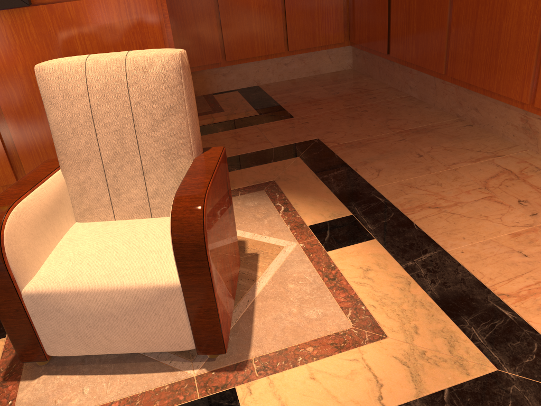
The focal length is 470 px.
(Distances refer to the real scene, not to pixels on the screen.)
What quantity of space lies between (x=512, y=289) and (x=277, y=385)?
977mm

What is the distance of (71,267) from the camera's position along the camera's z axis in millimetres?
1548

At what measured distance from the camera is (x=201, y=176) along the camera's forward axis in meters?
1.57

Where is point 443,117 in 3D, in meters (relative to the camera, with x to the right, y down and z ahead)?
(1.27, -0.49, 3.44)

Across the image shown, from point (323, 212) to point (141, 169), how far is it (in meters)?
1.04

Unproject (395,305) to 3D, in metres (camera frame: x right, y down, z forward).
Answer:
(0.47, 0.46, 1.78)

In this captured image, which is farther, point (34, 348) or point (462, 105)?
point (462, 105)

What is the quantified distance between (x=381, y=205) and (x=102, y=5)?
1.62 m

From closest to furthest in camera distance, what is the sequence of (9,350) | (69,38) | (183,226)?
1. (183,226)
2. (9,350)
3. (69,38)

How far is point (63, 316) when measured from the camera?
1.53 meters

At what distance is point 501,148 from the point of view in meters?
2.88

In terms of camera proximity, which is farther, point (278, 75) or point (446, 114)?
point (278, 75)

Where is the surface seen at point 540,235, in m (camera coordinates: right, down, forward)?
(1.20, 0.23, 2.07)

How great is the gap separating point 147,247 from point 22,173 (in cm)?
102

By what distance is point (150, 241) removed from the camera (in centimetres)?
163

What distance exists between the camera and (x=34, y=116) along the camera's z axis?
2114 mm

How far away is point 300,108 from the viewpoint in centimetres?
393

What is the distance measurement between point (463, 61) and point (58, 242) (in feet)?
8.94

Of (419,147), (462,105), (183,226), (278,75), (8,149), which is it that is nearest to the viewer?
(183,226)

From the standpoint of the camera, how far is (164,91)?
1643 millimetres

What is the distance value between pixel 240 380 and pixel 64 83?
1.19 metres

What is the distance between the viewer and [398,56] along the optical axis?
391 centimetres

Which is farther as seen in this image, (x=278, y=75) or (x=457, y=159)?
(x=278, y=75)
